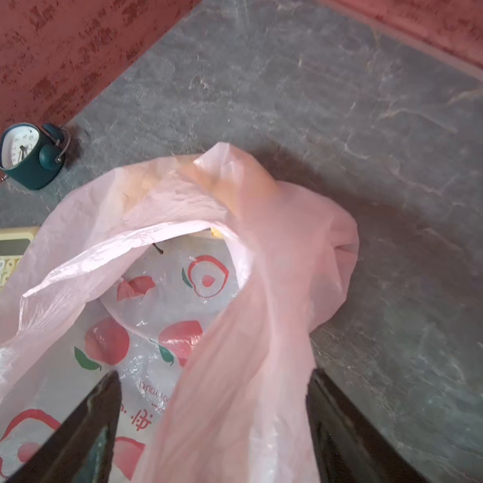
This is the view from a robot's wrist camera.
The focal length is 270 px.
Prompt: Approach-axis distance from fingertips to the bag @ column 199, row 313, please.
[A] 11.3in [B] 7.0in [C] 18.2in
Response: [B] 7.0in

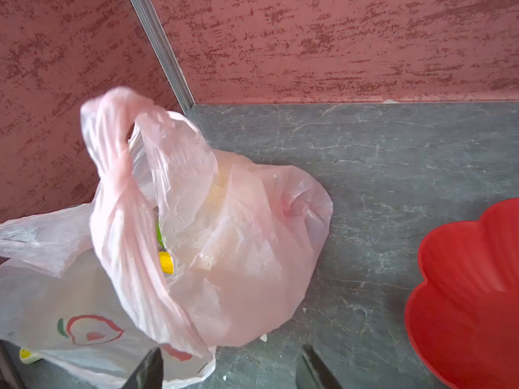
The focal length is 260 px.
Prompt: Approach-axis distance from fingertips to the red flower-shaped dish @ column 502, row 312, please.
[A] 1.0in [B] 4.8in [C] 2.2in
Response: [B] 4.8in

